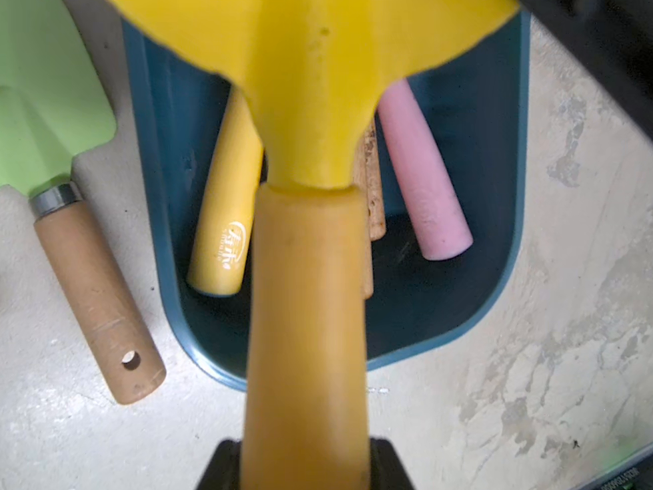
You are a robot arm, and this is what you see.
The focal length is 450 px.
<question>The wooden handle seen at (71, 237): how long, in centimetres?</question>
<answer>about 7.8 cm</answer>
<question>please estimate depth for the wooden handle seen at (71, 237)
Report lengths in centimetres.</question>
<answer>about 17.7 cm</answer>
